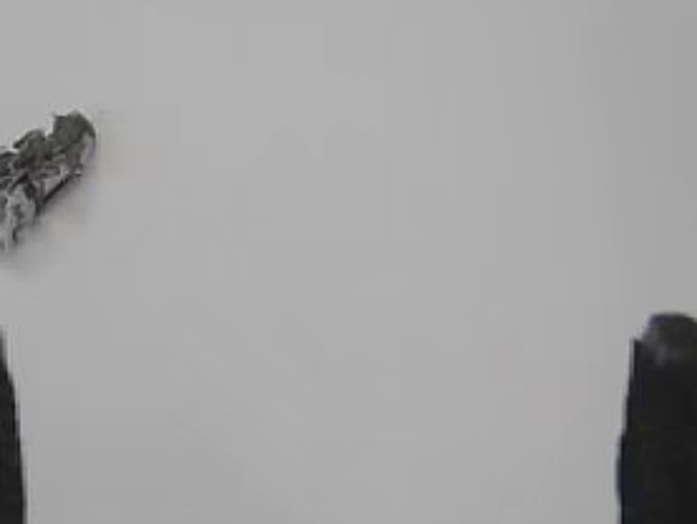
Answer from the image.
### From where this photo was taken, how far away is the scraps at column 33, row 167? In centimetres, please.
38.5 cm.

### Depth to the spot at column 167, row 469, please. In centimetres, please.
35.5 cm.

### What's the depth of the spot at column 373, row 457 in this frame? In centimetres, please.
35.6 cm.

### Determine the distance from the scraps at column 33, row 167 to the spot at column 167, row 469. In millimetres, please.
104 mm.

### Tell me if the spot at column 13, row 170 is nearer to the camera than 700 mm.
Yep.

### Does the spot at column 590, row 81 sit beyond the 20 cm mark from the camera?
Yep.

